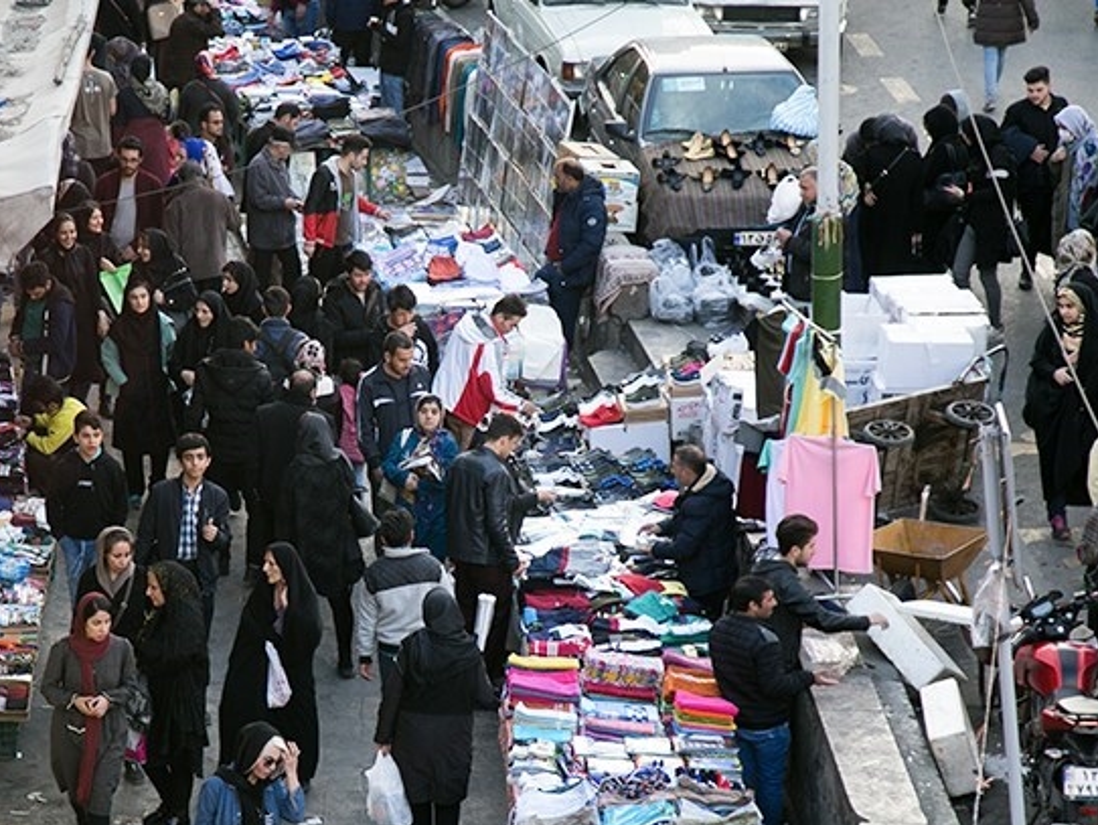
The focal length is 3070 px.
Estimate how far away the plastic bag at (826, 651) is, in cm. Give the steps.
Opposite edges: (800, 654), (860, 654)
Physical size ≈ 30.5 cm
Size in the image = 860 - 800 = 60 px
Distance from the camera = focal length × physical size / size in the image = 3070 × 30.5 / 60 = 1560.6 cm
